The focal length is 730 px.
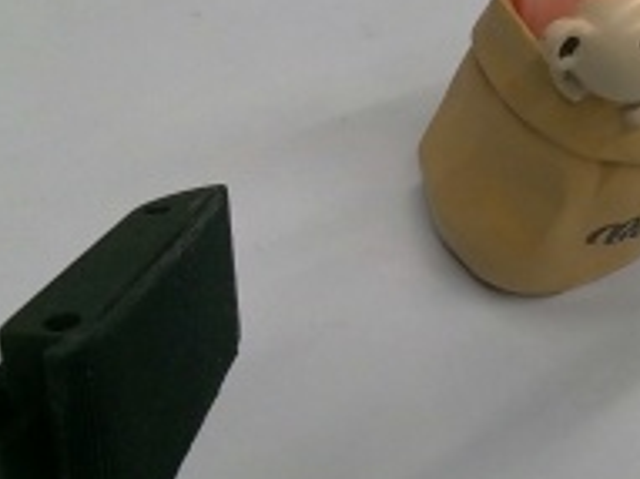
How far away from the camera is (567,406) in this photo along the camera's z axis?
0.625ft

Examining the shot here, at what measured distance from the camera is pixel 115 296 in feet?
0.258

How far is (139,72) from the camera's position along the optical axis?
0.858ft

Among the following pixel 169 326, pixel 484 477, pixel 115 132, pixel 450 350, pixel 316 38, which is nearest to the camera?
pixel 169 326

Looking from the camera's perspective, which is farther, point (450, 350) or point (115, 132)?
point (115, 132)

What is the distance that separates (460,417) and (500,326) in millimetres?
31

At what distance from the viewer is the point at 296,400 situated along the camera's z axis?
190mm

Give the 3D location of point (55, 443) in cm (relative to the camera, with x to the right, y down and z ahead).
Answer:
(-2.4, 1.9, 7.4)

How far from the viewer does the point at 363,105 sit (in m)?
0.258

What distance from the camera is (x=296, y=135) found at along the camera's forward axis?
0.812 ft

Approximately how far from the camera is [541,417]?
0.619 ft

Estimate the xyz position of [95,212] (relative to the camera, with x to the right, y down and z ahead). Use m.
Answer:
(-0.063, -0.008, 0.224)

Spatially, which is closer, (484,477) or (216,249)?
(216,249)

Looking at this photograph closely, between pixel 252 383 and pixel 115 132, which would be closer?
pixel 252 383

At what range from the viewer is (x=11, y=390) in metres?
0.075

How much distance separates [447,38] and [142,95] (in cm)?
11.6

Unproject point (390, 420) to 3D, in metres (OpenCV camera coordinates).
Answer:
(0.018, 0.046, 0.187)

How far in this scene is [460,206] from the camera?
0.200 meters

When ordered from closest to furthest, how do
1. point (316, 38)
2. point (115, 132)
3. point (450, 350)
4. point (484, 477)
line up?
point (484, 477), point (450, 350), point (115, 132), point (316, 38)

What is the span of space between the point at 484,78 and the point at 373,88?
0.087m

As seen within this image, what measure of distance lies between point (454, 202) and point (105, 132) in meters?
0.114

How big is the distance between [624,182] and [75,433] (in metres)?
0.141
